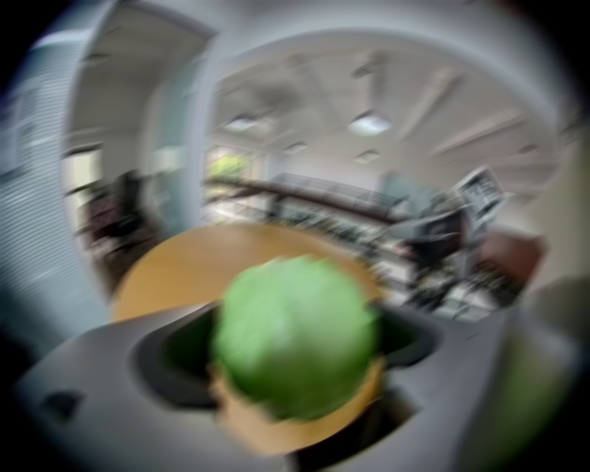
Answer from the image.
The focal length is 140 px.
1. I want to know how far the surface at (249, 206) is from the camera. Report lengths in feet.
Close to 21.5 feet.
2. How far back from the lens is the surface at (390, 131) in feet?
13.2 feet.
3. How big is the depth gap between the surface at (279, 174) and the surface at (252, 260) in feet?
Around 21.7 feet deeper.
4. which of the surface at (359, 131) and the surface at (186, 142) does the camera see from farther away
The surface at (359, 131), by depth.
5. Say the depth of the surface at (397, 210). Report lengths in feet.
Close to 14.7 feet.
